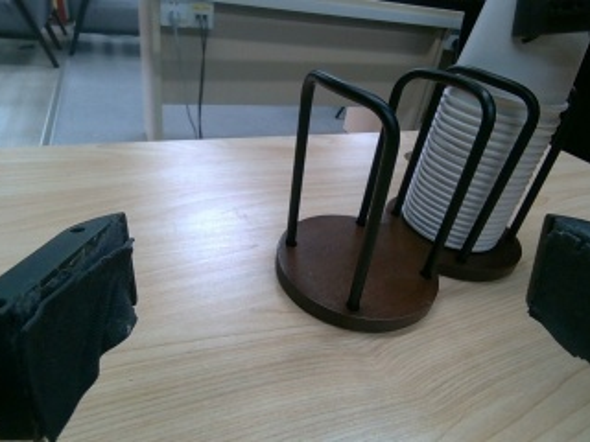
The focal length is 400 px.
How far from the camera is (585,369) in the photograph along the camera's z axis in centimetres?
23.0

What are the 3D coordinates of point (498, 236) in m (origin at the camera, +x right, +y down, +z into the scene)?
(0.150, 0.012, 0.296)

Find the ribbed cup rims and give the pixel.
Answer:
(456, 170)

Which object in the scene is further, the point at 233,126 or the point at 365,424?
the point at 233,126

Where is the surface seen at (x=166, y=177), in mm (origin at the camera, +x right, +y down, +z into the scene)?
(-112, -38, 345)

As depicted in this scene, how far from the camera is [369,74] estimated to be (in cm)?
168.8

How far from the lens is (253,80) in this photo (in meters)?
1.507

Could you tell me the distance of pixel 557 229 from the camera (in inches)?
3.31

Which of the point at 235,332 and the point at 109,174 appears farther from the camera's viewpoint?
the point at 109,174

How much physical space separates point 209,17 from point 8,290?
4.761 feet

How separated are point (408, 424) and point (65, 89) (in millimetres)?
2733

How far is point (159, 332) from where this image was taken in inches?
8.17

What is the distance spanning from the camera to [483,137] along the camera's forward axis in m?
0.214

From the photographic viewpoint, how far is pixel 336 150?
1.473 ft

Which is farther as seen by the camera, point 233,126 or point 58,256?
point 233,126

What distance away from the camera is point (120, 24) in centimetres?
317.4

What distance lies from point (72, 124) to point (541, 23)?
7.130ft

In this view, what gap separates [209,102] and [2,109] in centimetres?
126.9
